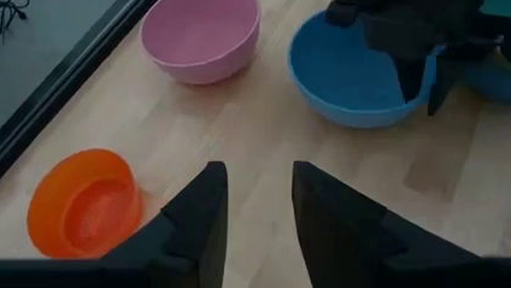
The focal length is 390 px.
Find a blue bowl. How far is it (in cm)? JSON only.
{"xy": [351, 72], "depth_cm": 43.8}
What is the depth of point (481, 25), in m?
0.29
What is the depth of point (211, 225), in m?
0.07
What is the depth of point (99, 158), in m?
0.43
